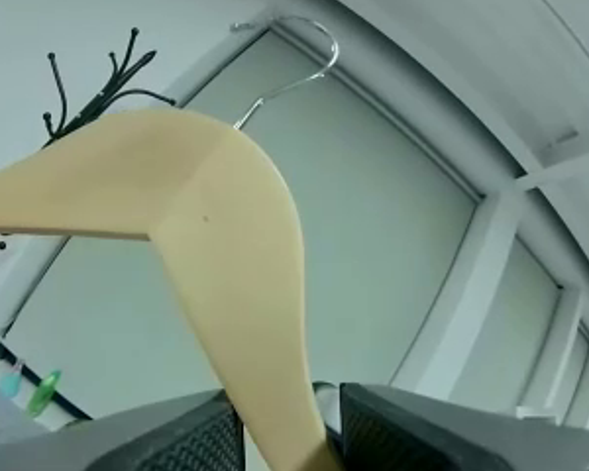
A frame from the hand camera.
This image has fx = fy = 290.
Operator: does the surface at <260, 199> sit further than 60 mm away from the lens
Return a boolean.
Robot: True
Operator: How far away does the surface at <158, 283> sit from the point where this was shot?
Robot: 1096 mm
Operator: Can you measure the surface at <497, 30> to the surface at <399, 32>?
Robot: 475 mm
Operator: The surface at <489, 183> is how far from the camera?
Robot: 1557 mm
Operator: In this image, is the surface at <423, 4> over 640 mm away from the camera? Return a boolean.
Robot: True
Operator: Camera distance of the surface at <399, 32>?
Robot: 1247 mm
Operator: Give me the depth of the surface at <301, 191>.
Robot: 1332 mm
